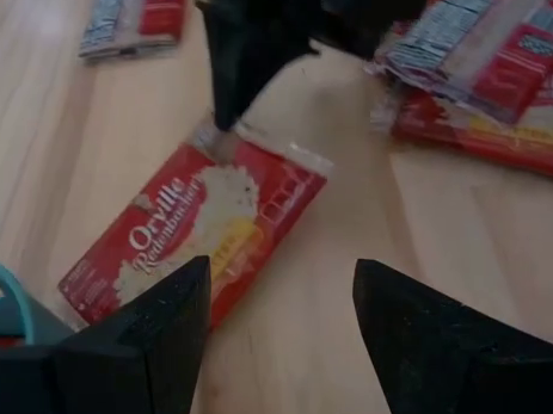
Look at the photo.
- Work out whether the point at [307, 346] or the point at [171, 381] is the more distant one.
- The point at [307, 346].
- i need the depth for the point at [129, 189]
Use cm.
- Approx. 29.4 centimetres.
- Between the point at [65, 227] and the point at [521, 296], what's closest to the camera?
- The point at [521, 296].
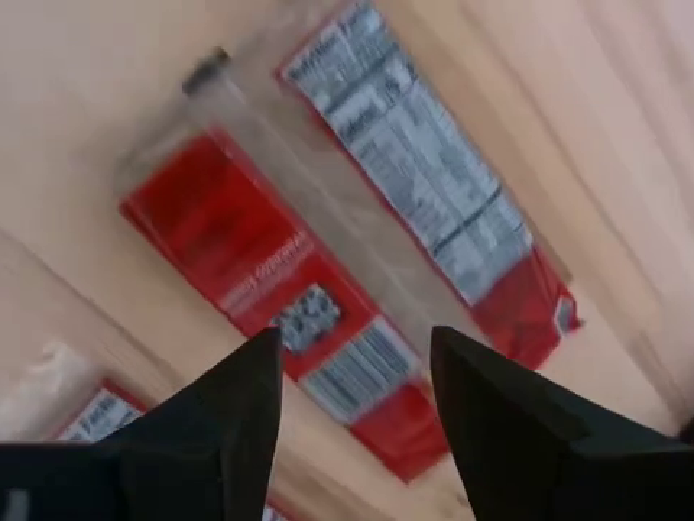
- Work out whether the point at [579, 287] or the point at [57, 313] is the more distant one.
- The point at [579, 287].
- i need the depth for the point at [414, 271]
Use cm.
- Approx. 16.8 centimetres.
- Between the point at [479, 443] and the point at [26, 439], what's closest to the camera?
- The point at [479, 443].
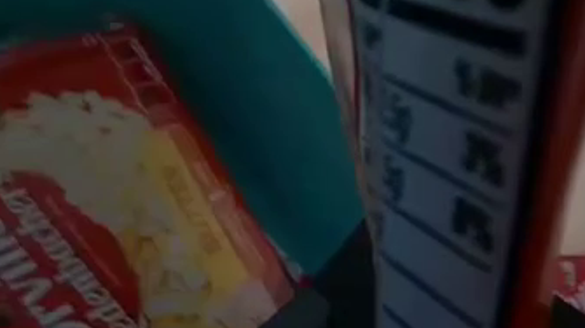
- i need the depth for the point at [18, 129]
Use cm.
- Approx. 18.2 centimetres.
